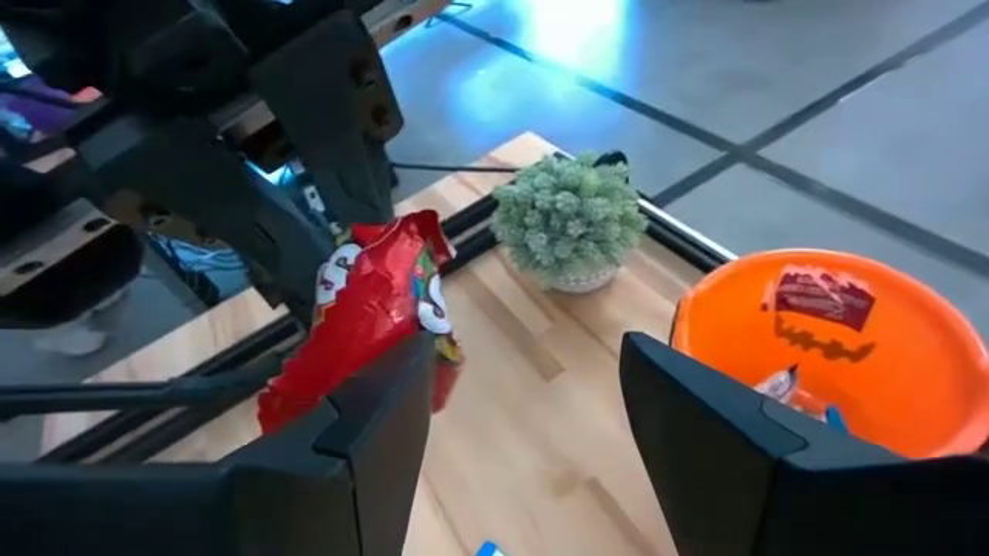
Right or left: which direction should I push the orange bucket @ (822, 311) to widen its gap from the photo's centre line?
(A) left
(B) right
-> B
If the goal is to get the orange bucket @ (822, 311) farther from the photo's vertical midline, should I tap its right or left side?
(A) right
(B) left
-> B
